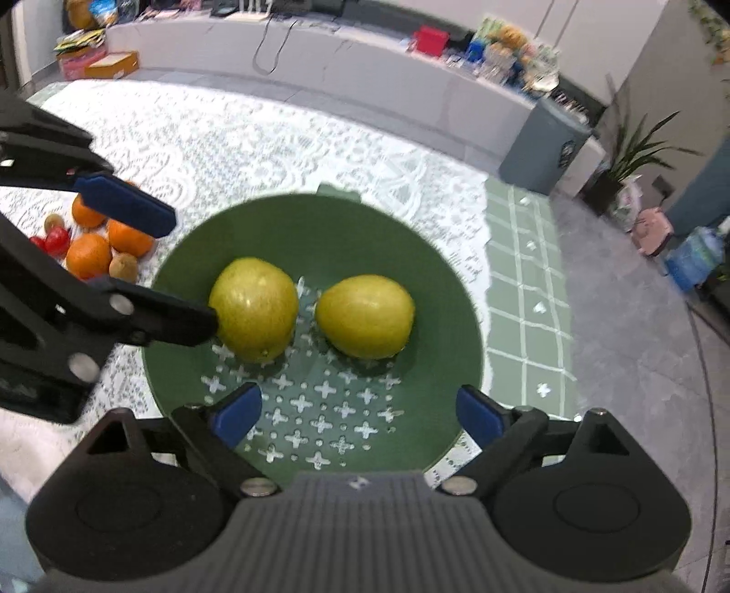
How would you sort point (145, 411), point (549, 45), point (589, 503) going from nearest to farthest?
point (589, 503), point (145, 411), point (549, 45)

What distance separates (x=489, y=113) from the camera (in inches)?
48.54

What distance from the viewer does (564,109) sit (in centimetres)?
101.2

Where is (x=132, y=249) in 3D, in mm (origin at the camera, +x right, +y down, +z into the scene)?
(-196, -50, 245)

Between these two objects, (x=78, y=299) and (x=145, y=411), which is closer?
(x=78, y=299)

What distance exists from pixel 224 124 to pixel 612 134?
1.774 m

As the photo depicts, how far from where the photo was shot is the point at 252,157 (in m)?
0.370

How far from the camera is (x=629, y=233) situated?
143.5cm

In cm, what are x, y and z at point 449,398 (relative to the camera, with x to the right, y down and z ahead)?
(5.3, 5.4, 19.5)

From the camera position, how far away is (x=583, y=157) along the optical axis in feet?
3.984

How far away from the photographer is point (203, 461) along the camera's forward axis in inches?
2.66

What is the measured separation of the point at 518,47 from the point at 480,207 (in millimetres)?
1347

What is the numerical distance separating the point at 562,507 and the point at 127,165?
0.475m

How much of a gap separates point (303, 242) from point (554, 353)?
268 millimetres

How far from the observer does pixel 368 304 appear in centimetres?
22.1

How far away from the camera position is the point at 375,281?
229 millimetres

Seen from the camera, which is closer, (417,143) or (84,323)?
(84,323)

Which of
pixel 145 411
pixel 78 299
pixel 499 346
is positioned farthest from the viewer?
pixel 499 346

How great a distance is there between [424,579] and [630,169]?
188.6 cm

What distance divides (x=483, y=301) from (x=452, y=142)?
1.311 metres

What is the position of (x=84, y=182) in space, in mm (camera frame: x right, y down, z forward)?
(-118, -54, 103)

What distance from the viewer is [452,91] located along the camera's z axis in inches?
47.50

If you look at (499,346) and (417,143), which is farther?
(417,143)
